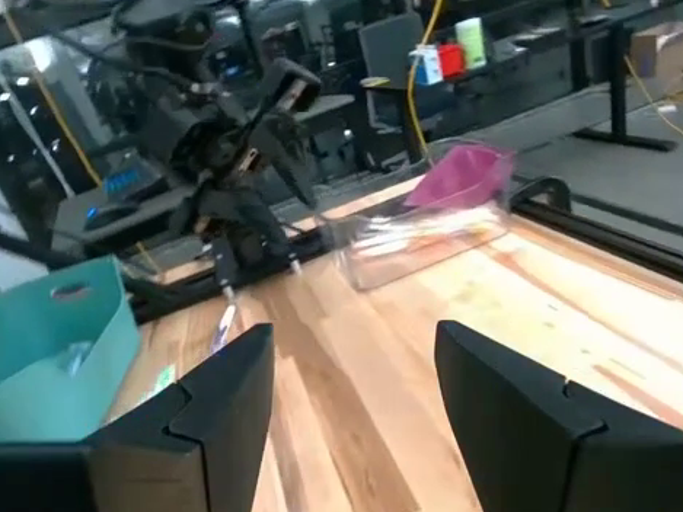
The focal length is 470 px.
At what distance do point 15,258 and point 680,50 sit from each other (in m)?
4.597

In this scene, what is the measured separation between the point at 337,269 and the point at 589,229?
1.050 ft

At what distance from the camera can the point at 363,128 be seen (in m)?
3.477

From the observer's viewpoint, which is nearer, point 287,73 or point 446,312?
point 287,73

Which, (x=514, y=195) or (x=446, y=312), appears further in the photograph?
(x=514, y=195)

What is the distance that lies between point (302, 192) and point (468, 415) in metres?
0.320

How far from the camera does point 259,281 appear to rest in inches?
27.73

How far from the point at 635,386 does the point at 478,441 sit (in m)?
0.352

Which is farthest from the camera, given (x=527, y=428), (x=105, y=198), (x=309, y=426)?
(x=105, y=198)

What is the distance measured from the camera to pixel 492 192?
2.071 feet

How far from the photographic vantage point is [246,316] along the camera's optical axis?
62.1 cm

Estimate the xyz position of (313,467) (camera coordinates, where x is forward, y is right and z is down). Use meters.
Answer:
(0.376, -0.022, 0.170)

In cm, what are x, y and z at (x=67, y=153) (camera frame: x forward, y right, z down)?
(338.8, -203.4, -76.3)

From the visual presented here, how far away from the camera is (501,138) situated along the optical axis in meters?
3.765

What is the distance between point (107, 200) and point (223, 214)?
0.872 m

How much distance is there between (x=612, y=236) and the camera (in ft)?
1.761

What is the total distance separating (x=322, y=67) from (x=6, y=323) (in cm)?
342.1

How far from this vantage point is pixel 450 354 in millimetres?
97

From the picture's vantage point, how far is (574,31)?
2.529 m

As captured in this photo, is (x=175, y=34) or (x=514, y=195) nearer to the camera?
(x=175, y=34)

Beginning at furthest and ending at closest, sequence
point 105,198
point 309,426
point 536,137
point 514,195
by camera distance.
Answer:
point 536,137, point 105,198, point 514,195, point 309,426

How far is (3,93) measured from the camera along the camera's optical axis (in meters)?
3.143

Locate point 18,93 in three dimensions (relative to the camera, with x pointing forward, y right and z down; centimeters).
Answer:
(316.9, -226.5, -113.8)
